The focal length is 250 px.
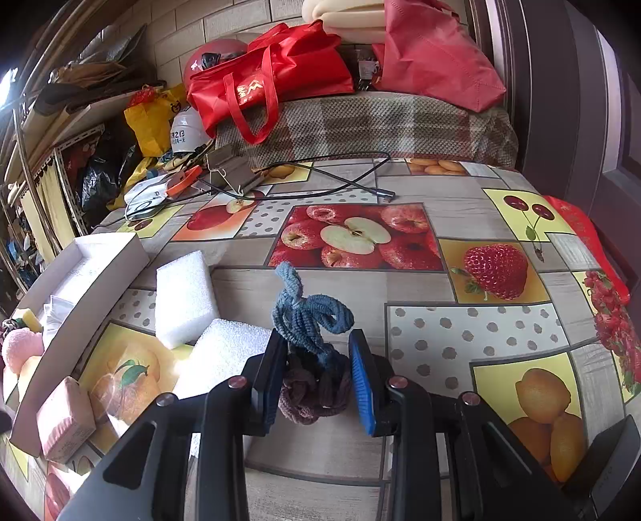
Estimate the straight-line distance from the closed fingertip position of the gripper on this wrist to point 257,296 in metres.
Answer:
0.083

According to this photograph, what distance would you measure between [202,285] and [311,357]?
0.382 ft

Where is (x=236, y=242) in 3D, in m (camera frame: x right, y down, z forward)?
(-0.088, -0.032, 0.258)

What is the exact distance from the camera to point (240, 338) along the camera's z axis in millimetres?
141

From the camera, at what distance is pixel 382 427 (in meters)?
0.065

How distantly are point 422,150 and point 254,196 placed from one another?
35.0 centimetres

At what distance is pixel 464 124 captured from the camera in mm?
362

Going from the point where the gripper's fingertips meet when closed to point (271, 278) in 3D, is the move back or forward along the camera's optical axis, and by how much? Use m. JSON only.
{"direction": "forward", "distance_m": 0.078}

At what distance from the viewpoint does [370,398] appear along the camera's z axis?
0.072m

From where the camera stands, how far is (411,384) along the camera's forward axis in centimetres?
7.6

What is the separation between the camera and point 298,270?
211 mm

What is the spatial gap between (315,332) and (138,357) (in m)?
0.162

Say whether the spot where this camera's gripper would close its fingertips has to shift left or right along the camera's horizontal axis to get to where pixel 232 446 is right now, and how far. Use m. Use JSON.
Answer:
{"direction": "left", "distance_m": 0.024}

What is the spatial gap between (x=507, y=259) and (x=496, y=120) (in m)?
0.372

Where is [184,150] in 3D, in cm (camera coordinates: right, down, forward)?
(-41.6, -38.0, 62.3)

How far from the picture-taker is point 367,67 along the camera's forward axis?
484 millimetres

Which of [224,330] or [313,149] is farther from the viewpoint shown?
[313,149]

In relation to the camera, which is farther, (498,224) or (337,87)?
(337,87)

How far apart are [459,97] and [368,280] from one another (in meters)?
0.432

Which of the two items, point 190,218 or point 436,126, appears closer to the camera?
point 190,218

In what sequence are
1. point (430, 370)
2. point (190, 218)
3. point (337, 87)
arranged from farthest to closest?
point (337, 87) > point (190, 218) > point (430, 370)

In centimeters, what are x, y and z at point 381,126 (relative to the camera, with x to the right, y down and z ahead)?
(13.5, -30.7, 44.5)

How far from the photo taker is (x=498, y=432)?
0.047 meters

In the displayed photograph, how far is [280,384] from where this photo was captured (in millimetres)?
92

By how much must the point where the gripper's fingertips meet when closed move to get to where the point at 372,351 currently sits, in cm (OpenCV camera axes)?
(3.3, 1.4, 1.8)

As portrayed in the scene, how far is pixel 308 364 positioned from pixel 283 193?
283 mm

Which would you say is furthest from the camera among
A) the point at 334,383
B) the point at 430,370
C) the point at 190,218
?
the point at 190,218
